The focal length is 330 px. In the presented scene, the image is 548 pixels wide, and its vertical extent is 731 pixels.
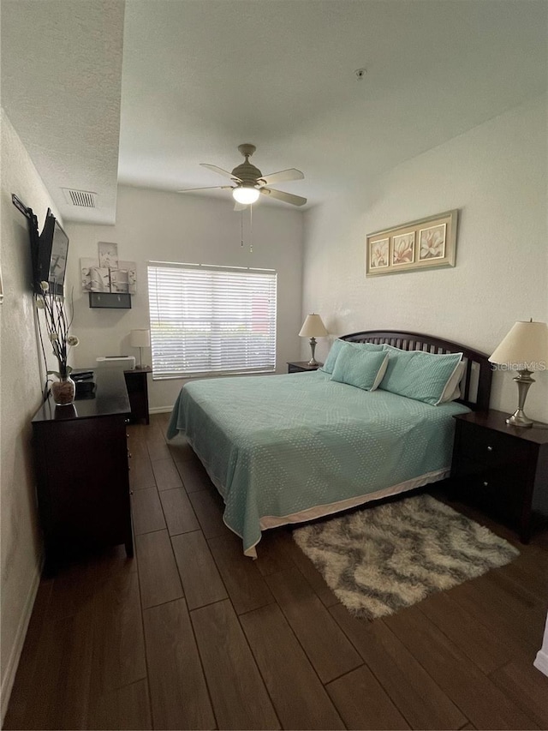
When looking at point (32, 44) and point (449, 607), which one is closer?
point (32, 44)

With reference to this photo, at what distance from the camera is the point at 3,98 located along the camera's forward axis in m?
1.54

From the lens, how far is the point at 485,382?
8.86 feet

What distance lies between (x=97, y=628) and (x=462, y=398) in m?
2.93

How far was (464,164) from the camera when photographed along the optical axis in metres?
2.82

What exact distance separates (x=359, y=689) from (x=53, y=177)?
3.52m

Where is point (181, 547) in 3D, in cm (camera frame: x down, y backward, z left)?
(110, -202, 56)

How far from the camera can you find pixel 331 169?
3.49 metres

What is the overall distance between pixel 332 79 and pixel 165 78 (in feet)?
3.46

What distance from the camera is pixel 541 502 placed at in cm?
209

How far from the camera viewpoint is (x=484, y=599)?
1663mm

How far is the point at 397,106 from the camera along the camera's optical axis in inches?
95.1

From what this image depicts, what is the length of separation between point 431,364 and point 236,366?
2883mm

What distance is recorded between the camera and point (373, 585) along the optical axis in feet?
5.61

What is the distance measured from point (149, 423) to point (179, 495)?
181cm

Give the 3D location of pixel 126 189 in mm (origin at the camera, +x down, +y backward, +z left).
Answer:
(-2125, -4055, 1788)

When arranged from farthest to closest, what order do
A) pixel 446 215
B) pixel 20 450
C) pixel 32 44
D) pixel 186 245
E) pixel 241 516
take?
pixel 186 245
pixel 446 215
pixel 241 516
pixel 20 450
pixel 32 44

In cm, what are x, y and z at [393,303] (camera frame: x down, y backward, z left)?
(-67, -362, -129)

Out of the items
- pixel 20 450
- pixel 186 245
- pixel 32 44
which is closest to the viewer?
pixel 32 44

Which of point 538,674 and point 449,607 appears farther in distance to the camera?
point 449,607

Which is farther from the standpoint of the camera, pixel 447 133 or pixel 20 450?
pixel 447 133

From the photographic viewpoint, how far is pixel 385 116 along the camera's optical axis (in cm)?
254

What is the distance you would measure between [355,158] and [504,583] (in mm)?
3507
